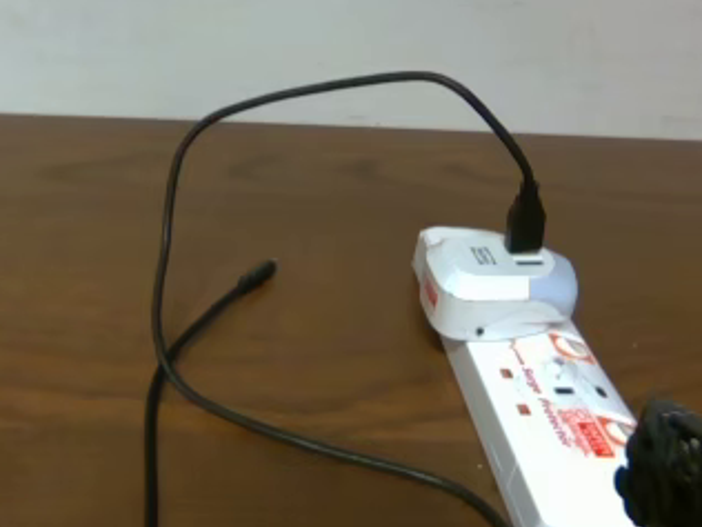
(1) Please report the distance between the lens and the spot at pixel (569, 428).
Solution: 304 millimeters
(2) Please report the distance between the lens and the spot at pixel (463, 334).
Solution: 343 millimeters
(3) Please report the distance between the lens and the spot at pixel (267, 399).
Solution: 333 millimeters
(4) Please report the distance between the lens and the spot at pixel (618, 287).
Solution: 439 millimeters
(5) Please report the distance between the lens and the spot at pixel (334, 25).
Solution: 558 millimeters
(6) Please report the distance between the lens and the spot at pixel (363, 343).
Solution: 374 millimeters
